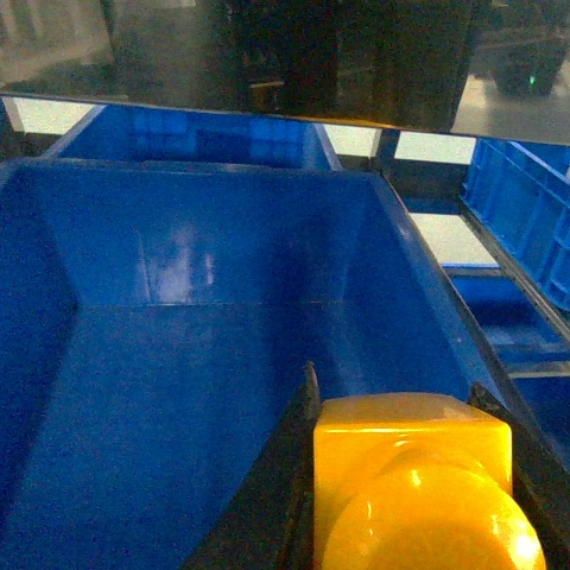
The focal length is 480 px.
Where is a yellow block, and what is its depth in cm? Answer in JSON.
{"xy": [415, 487], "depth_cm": 6.4}
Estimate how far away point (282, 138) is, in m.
0.893
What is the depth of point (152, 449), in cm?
42.0
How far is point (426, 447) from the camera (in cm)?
7.3
